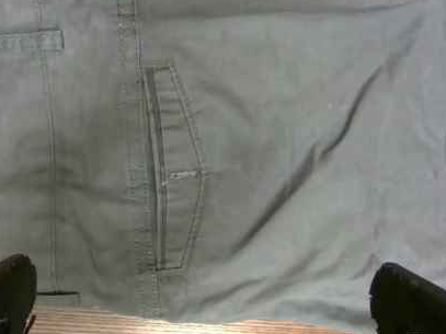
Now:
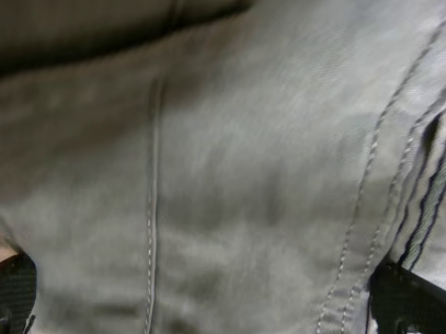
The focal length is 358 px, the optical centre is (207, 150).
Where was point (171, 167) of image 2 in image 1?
[68, 101]
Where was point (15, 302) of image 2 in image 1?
on the gripper
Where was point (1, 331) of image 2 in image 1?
on the gripper
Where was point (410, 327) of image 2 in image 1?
on the gripper
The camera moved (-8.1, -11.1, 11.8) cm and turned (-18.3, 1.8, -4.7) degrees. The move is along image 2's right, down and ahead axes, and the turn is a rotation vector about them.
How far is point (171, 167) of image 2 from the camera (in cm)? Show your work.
Same point in image 1: (68, 101)
Lens distortion: small
Corrected for the turn = (68, 101) rotated by (18.3, -1.8, 4.7) degrees = (49, -41)
Parallax in y = -41 - 167 = -208 px
Pixels from centre = -41 - 150 = -191 px
Depth = (focal length × move down - pixels from centre × move ahead) / parallax = (358 × (-11.1) - (-191) × 11.8) / (-208) = (-3973.8 - (-2253.8)) / (-208) = -1720 / (-208) = 8.3 cm
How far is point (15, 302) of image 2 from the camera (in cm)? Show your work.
Same point in image 1: it moves with the camera, so can't triangulate
Estimated depth ≈ 8.6 cm
